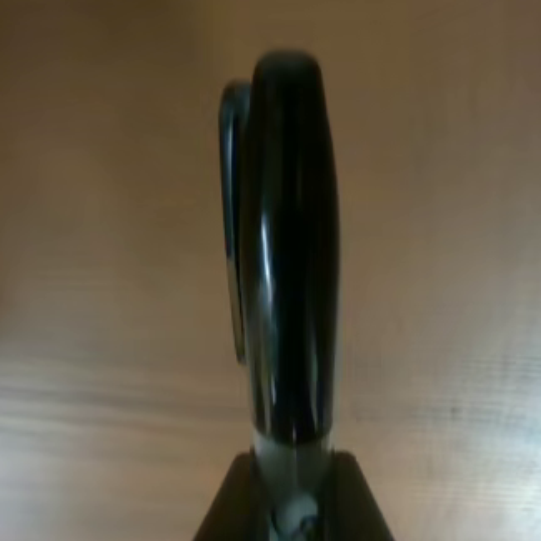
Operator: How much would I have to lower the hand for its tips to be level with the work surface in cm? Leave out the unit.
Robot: 12.9
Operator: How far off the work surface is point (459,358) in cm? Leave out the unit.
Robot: 0.0
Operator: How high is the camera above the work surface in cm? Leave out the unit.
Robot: 21.0
